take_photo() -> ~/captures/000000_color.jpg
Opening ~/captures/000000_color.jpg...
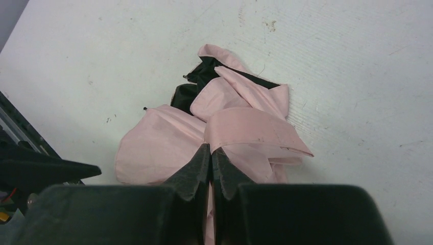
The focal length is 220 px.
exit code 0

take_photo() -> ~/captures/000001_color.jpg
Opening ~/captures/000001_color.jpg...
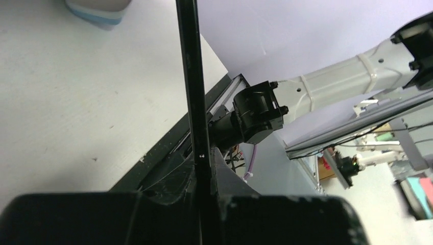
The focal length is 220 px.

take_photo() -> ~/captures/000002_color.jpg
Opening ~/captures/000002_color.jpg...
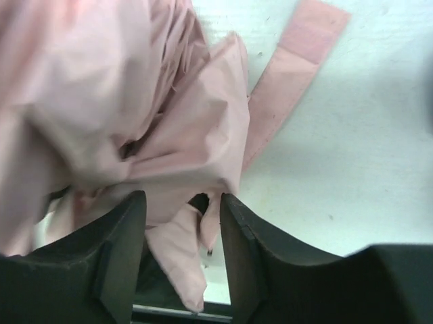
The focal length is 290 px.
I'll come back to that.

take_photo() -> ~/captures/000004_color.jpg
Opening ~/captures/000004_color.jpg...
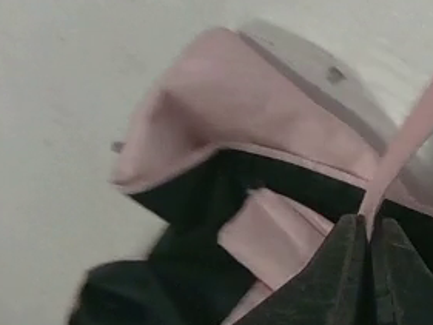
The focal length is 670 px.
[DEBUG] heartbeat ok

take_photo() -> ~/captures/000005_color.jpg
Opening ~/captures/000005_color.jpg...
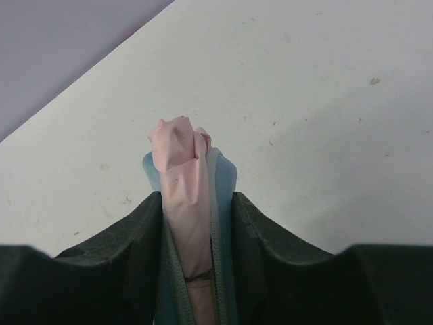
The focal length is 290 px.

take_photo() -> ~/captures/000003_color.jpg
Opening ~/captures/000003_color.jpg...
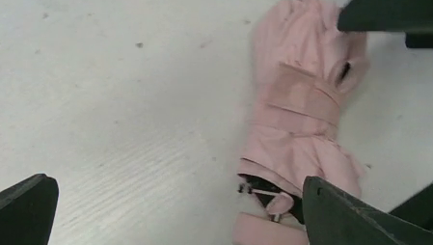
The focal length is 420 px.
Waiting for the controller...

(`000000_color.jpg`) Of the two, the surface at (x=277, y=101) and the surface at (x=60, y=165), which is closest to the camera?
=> The surface at (x=60, y=165)
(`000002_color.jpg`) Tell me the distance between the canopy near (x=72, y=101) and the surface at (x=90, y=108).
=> About 0.7cm
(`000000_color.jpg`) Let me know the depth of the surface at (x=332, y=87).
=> About 25.3cm
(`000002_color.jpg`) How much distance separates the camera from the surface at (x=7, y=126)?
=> About 9.3cm
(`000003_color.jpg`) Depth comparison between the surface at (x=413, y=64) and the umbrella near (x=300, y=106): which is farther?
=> The surface at (x=413, y=64)
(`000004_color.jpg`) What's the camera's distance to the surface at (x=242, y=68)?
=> About 17.3cm
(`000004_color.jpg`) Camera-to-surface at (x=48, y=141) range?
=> About 23.5cm
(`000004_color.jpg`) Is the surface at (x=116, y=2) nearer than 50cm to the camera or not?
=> Yes
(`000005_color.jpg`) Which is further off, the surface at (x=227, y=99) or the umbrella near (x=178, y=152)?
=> The surface at (x=227, y=99)
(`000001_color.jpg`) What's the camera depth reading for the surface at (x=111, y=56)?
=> About 34.0cm
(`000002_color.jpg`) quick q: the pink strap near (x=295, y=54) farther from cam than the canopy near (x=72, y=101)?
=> Yes
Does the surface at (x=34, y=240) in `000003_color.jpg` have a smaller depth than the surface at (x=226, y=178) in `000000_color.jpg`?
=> No
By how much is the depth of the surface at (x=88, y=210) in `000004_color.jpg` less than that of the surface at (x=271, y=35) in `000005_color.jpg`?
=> 22.6cm
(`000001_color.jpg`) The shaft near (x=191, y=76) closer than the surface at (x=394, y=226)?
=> Yes
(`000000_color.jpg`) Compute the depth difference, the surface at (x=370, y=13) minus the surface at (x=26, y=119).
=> About -17.7cm
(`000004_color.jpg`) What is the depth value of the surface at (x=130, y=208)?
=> About 22.2cm
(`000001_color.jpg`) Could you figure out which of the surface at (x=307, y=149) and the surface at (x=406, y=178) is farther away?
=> The surface at (x=406, y=178)
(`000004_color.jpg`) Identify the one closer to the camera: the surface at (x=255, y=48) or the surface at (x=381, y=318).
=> The surface at (x=381, y=318)
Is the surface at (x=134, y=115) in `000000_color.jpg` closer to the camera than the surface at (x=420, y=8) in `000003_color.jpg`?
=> No
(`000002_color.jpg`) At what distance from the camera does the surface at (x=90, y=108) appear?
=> About 10.3cm
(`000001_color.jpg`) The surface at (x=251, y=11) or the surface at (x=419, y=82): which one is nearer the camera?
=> The surface at (x=419, y=82)
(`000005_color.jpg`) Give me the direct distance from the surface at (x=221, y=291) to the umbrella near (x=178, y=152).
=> About 5.5cm
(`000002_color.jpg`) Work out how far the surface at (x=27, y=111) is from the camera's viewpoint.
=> About 9.1cm
